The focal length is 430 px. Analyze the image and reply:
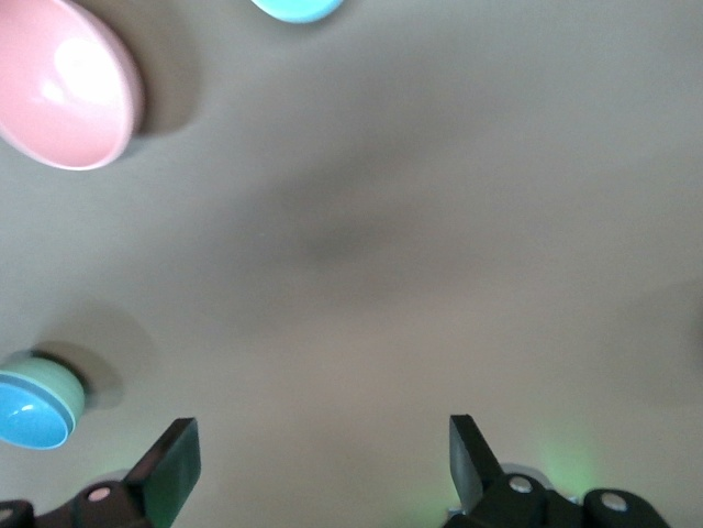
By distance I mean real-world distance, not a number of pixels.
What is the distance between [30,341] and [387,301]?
1.660 ft

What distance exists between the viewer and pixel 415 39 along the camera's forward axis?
0.321 meters

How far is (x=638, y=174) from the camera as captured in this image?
348mm

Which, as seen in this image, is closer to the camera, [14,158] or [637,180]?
[637,180]

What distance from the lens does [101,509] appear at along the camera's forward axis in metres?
0.097

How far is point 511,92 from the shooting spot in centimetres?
33.1

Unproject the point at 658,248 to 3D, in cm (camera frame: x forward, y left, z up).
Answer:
(37.8, -27.3, 1.6)

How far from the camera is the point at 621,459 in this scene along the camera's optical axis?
0.531 meters

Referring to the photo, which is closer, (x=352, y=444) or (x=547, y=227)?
(x=547, y=227)

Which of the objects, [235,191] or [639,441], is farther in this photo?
[639,441]

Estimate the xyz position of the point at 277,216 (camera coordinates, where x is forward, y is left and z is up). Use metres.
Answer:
(0.422, 0.076, 0.049)

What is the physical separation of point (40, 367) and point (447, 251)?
54.7 cm

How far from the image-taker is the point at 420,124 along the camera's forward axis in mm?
355

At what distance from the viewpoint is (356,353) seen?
1.652 feet

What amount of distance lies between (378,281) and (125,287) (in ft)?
1.000

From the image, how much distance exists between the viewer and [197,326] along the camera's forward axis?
0.521 meters

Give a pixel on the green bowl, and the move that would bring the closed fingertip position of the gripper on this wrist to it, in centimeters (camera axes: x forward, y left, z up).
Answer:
[57, 380], offset (39.3, 38.1, -9.1)

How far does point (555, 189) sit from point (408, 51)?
0.170 metres
